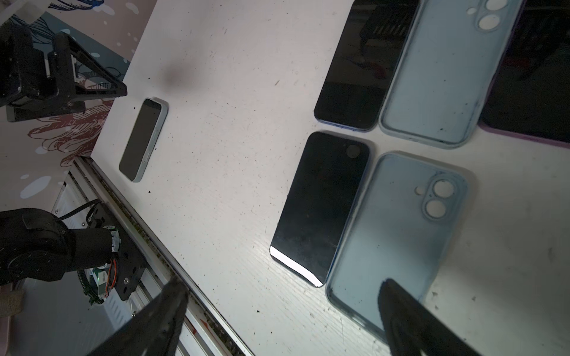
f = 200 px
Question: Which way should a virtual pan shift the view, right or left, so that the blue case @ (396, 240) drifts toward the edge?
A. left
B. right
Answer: A

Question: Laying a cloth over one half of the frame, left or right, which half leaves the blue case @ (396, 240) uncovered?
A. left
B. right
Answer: A

